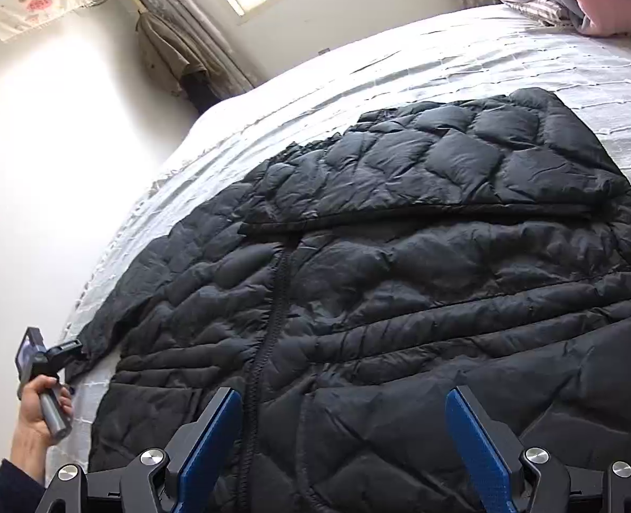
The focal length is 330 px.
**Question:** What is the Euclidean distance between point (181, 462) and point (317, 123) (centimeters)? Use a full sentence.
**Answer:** A string stretched from point (181, 462) to point (317, 123) would measure 55.7 centimeters.

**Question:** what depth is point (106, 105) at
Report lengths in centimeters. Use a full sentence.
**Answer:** The distance between the lens and point (106, 105) is 133.9 centimeters.

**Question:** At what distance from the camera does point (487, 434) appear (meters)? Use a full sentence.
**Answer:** The estimated depth of point (487, 434) from the camera is 0.070 meters.

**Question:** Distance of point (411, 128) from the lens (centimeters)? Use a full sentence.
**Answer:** Measured from the camera, point (411, 128) is 31.4 centimeters away.

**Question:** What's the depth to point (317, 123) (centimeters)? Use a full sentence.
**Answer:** Seen from the camera, point (317, 123) lies at a depth of 54.2 centimeters.

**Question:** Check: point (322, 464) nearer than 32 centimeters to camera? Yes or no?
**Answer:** Yes.

